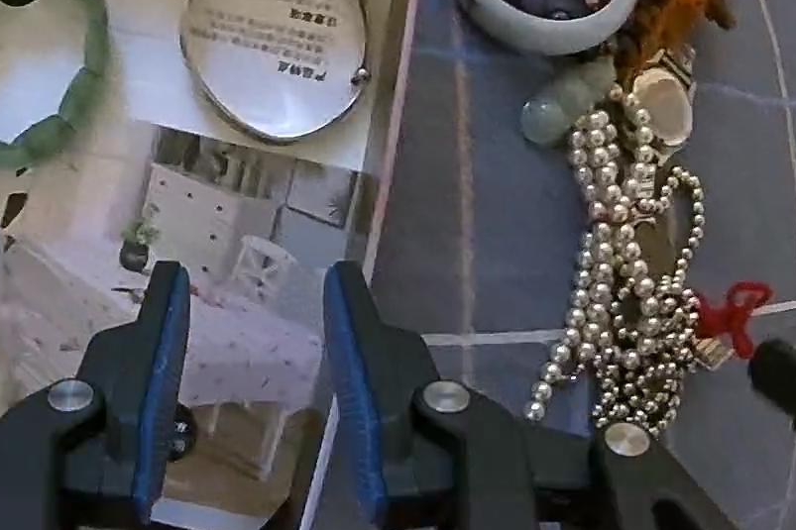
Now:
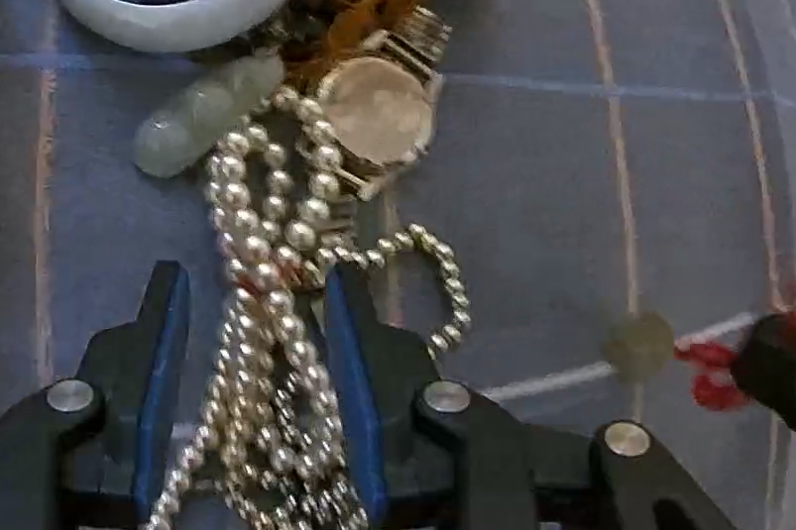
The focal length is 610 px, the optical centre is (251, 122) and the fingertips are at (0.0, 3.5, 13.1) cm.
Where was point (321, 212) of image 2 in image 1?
[645, 172]
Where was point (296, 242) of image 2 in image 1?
[630, 192]
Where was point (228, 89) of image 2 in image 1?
[585, 84]
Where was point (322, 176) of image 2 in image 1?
[643, 148]
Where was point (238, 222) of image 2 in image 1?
[602, 176]
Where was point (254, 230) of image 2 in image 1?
[612, 181]
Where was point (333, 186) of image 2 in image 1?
[650, 155]
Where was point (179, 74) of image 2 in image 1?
[542, 71]
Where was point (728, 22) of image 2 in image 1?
out of view
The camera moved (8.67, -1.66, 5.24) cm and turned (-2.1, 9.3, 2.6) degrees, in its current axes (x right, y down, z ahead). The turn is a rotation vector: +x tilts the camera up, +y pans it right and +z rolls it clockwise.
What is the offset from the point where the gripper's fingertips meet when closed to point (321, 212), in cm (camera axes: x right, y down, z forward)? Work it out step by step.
In image 1: (645, 172)
Lens distortion: too large to triangulate
Depth ≈ 14.1 cm
Right of the camera = (x - centre x) * depth / focal length = (321 - 251) * 14.1 / 610 = 1.6 cm
Down from the camera = (y - centre y) * depth / focal length = (212 - 122) * 14.1 / 610 = 2.1 cm
From the fingertips = (right, down, depth) - fingertips = (1.6, 2.1, 14.1) - (0.0, 3.5, 13.1) = (1.6, -1.4, 1.0) cm
Would the fingertips close on that exact spot? maybe
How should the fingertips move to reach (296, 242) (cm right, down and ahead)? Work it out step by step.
In image 1: (630, 192)
Lens distortion: too large to triangulate
Depth ≈ 14.1 cm
Right of the camera = (x - centre x) * depth / focal length = (296 - 251) * 14.1 / 610 = 1.0 cm
Down from the camera = (y - centre y) * depth / focal length = (242 - 122) * 14.1 / 610 = 2.8 cm
From the fingertips = (right, down, depth) - fingertips = (1.0, 2.8, 14.1) - (0.0, 3.5, 13.1) = (1.0, -0.7, 1.0) cm
Would the fingertips close on that exact spot? maybe
